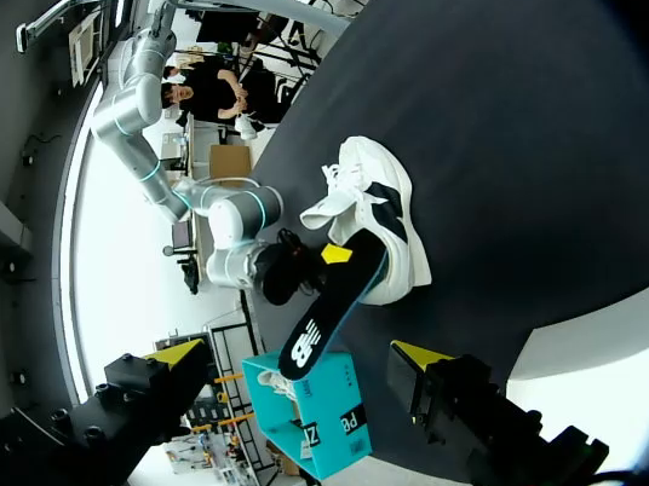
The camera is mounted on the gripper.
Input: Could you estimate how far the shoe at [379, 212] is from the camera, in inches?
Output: The camera is 14 in from the shoe at [379, 212].
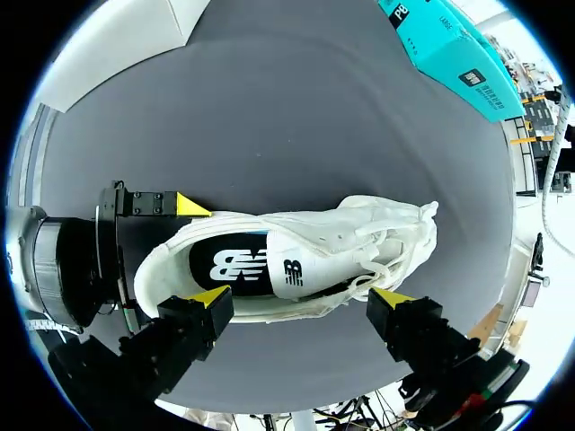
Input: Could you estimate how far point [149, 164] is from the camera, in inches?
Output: The camera is 6 in from point [149, 164].
